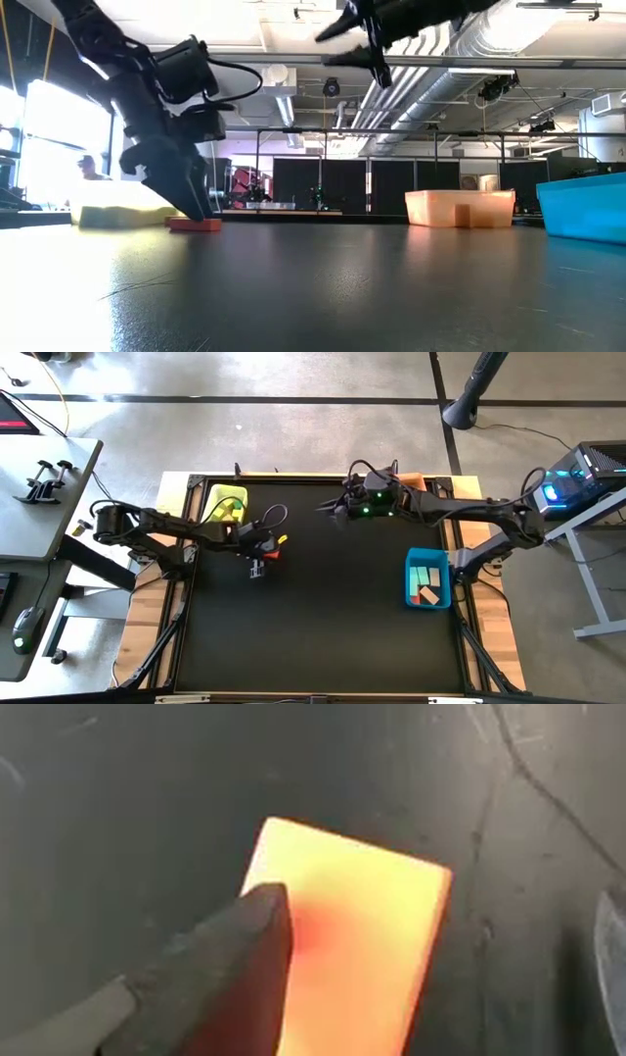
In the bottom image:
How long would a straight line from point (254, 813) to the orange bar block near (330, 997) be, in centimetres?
My estimate is 3.4 cm.
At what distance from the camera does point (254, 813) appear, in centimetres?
The depth is 12.5 cm.
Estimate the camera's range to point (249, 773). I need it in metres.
Its depth is about 0.125 m.
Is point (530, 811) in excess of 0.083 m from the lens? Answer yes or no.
Yes
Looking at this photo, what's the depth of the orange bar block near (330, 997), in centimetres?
It's 10.9 cm away.
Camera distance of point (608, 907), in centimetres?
Depth: 10.0 cm.
